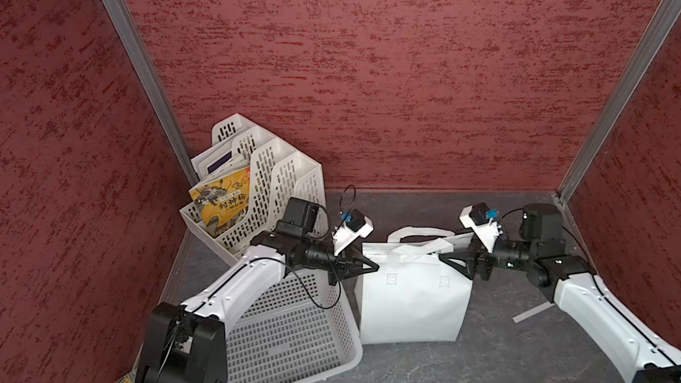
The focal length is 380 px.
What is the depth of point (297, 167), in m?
0.967
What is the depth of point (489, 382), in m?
0.860
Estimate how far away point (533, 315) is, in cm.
96.1
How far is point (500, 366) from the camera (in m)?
0.879
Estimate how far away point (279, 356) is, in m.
0.885
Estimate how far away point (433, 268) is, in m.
0.788
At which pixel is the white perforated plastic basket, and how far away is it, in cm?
(301, 328), 92.7 cm
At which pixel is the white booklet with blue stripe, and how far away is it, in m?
(226, 161), 0.968 m
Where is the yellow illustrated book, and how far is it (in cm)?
(220, 202), 98.3 cm
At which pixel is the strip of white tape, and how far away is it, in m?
(524, 316), 0.959 m
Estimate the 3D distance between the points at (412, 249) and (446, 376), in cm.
34.8
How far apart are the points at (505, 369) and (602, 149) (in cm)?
68.9
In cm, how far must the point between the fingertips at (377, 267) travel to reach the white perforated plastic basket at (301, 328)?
27.7
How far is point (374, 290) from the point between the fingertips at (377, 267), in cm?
5.2
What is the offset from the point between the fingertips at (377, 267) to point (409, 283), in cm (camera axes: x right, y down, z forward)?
6.8, 3.4, 0.8
